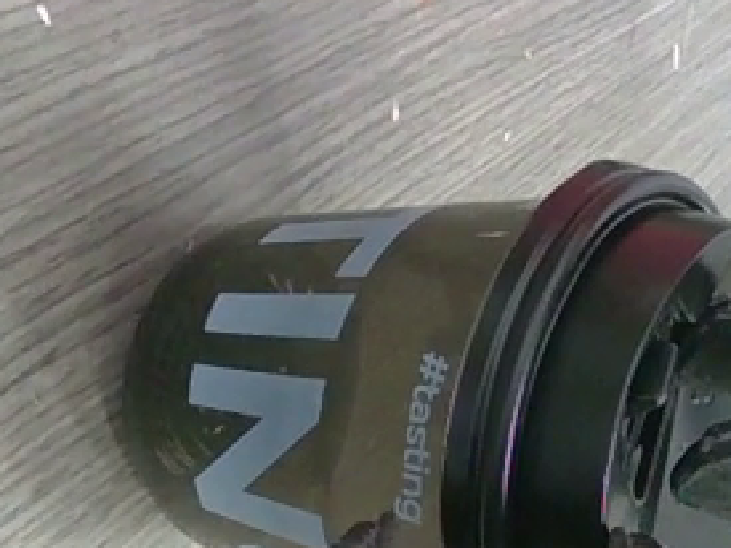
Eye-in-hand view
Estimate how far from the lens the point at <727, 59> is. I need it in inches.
The point at <727, 59> sits about 16.9 in away.

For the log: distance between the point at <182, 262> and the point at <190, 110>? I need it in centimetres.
That's roughly 2.8 cm.

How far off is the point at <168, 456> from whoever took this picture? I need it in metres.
Maybe 0.206 m.

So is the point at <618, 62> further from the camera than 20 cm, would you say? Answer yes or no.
Yes.

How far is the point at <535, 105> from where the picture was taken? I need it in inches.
The camera is 12.7 in from the point at <535, 105>.

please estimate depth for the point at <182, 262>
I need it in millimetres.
The depth is 225 mm.

